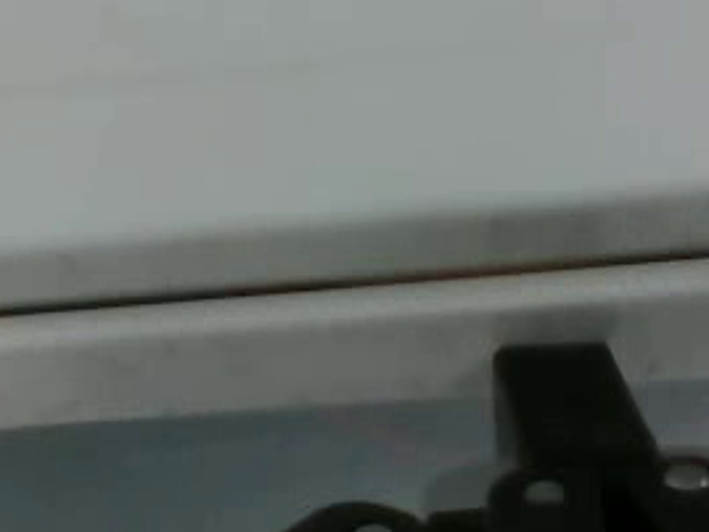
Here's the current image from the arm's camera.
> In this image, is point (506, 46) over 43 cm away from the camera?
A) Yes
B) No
B
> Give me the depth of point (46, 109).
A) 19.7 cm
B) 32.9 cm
A
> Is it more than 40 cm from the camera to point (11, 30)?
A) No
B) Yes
A
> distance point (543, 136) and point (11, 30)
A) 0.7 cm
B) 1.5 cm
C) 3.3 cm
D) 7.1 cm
D
